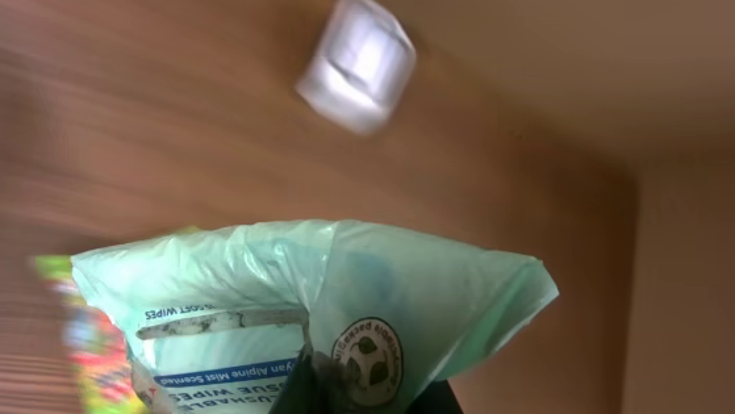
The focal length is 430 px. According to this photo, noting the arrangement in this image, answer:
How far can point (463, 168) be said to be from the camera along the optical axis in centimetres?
69.1

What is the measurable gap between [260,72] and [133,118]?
0.516 ft

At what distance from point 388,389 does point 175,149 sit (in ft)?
1.53

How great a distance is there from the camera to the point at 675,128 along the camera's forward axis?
69.4 centimetres

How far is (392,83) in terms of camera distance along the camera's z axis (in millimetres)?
541

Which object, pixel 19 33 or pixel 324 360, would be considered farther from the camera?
pixel 19 33

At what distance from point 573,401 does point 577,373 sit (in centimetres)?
5.1

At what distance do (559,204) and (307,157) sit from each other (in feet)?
1.70

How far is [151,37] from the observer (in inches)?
18.53

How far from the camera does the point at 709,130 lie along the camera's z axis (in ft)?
2.23

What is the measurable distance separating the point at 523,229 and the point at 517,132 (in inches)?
6.90

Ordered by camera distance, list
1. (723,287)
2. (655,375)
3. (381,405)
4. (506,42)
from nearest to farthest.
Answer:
1. (381,405)
2. (506,42)
3. (723,287)
4. (655,375)

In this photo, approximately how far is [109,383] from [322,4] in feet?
1.69

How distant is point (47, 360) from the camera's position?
40.0 cm

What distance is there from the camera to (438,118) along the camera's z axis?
0.67 m

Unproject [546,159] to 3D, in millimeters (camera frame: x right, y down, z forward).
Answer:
(338, -89, 800)

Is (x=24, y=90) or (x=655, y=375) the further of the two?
(x=655, y=375)

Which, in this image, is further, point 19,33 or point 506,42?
point 506,42

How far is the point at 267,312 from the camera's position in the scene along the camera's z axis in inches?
4.15

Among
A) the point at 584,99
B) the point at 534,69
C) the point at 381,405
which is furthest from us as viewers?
the point at 584,99

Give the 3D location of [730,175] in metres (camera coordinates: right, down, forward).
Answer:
(0.709, -0.062, 0.816)

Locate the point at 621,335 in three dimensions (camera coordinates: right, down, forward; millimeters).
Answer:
(534, 271, 883)

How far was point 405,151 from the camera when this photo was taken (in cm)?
63.4
